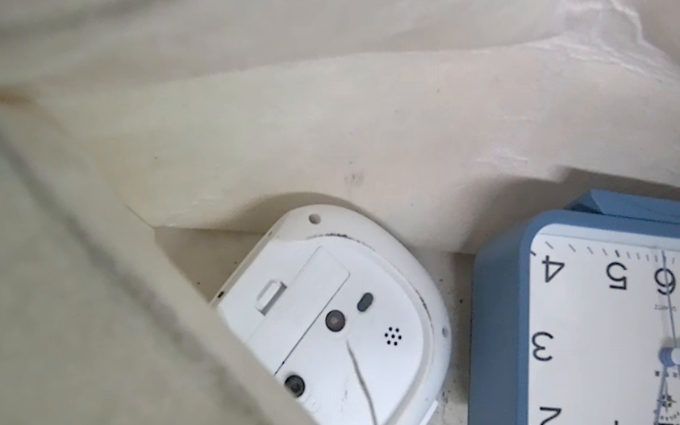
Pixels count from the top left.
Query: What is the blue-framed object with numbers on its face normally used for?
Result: It is normally used for telling the time.
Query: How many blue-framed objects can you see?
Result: I can see one blue-framed object.
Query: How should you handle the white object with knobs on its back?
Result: Grip its outer edges, avoiding the knobs.
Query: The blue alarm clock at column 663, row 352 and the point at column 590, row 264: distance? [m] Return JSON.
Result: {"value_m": 0.045}
